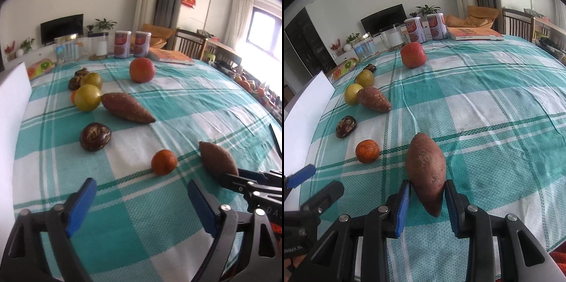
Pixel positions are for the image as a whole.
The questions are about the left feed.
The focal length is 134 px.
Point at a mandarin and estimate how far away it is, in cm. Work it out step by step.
Location: (164, 162)
Edge pixels: (153, 172), (173, 152)
Apparent span = √((173 - 153)² + (172 - 152)²) = 28 px
True span ≈ 3.4 cm
Distance = focal length · true span / apparent span = 134 · 3.4 / 28 = 16.3 cm
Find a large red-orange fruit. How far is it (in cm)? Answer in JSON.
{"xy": [142, 70], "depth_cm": 28.5}
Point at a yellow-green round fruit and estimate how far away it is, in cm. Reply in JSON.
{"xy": [87, 97], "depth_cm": 20.0}
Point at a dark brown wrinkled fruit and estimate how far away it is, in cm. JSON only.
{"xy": [96, 136], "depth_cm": 17.1}
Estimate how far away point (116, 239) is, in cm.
11.2
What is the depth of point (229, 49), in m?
1.567
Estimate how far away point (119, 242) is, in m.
0.110
